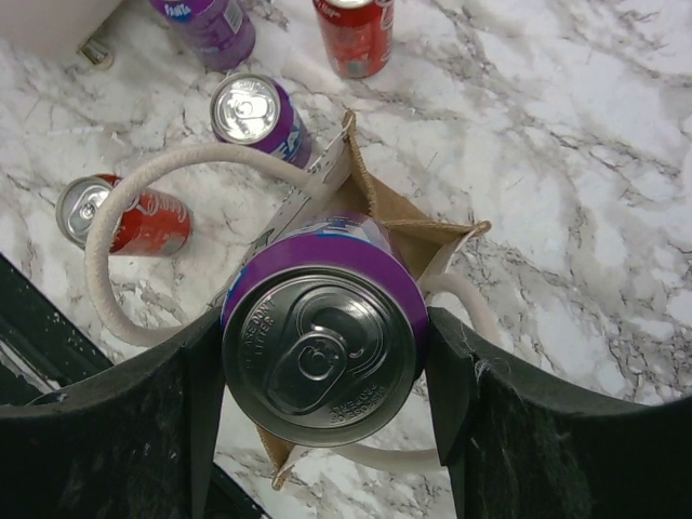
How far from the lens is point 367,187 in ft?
0.906

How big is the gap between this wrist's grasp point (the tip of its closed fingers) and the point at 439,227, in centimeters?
16.1

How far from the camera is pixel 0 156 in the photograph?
450 millimetres

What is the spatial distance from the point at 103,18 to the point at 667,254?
56.8 centimetres

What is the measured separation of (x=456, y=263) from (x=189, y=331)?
33.4 cm

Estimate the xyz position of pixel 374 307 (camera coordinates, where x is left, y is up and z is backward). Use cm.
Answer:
(-0.7, -1.2, -11.5)

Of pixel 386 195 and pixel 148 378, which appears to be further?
pixel 386 195

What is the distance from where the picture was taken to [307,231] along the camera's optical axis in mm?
130

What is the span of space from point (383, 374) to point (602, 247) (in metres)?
0.372

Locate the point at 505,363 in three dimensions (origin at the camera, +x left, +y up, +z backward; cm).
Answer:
(-3.4, -2.2, -9.2)

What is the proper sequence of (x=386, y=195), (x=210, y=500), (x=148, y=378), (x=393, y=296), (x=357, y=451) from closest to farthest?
(x=148, y=378) → (x=393, y=296) → (x=357, y=451) → (x=386, y=195) → (x=210, y=500)

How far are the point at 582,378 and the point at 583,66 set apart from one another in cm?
30.1

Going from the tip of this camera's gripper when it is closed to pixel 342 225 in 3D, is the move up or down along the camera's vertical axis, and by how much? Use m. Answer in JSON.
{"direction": "up", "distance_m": 0.030}

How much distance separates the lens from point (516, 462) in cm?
6.9

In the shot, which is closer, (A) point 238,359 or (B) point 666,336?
(A) point 238,359

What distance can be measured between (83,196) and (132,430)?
12.19 inches

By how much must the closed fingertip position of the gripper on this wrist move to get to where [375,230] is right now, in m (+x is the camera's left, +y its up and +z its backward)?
(-0.017, 0.030, -0.009)

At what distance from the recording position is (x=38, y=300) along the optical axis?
1.460 ft

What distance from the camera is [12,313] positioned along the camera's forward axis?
1.461 ft

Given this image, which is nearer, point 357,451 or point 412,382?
point 412,382

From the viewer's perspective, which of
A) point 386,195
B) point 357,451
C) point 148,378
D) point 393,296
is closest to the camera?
point 148,378

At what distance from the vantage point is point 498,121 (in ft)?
1.353

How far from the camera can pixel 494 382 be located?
8.2 centimetres

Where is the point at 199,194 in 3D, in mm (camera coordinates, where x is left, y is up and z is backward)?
(152, 69, -434)

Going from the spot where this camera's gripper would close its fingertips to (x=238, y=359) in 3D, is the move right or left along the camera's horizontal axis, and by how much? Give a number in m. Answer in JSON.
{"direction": "left", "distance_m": 0.024}

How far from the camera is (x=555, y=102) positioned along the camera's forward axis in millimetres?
408

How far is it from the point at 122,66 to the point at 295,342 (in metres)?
0.454
